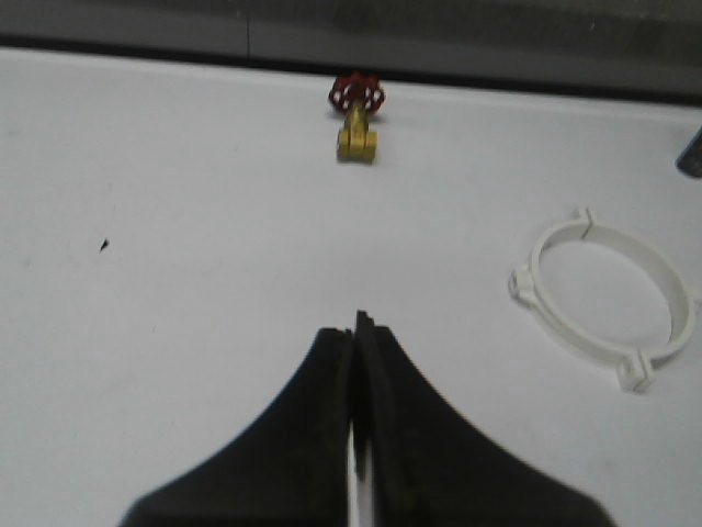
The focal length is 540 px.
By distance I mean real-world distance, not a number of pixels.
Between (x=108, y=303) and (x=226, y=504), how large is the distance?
1.128ft

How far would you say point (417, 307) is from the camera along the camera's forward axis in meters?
0.39

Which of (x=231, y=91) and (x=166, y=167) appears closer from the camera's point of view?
(x=166, y=167)

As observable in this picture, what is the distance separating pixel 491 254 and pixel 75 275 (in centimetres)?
31.0

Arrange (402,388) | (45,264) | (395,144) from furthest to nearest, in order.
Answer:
(395,144), (45,264), (402,388)

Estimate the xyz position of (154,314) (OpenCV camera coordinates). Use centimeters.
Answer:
(-13.3, 5.1, 36.3)

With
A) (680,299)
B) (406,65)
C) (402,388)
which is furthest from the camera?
(406,65)

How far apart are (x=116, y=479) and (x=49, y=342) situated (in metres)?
0.10

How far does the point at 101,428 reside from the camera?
31.3 centimetres

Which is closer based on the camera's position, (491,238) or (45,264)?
(45,264)

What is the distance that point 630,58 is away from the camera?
0.55 metres

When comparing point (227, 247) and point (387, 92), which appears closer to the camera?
point (227, 247)

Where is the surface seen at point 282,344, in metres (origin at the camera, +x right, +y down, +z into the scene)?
(-0.047, 0.070, 0.360)

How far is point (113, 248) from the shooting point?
394 mm

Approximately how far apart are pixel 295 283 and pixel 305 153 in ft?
0.47

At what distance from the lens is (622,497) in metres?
0.32

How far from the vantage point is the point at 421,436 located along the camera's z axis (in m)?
0.07

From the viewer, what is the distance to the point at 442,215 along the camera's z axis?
1.490ft

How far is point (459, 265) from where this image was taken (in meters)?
0.42

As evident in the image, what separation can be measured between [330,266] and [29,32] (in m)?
0.38

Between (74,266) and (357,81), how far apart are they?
277mm

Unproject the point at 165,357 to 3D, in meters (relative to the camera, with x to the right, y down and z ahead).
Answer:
(-0.119, 0.075, 0.345)

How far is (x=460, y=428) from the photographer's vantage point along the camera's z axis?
0.255 ft
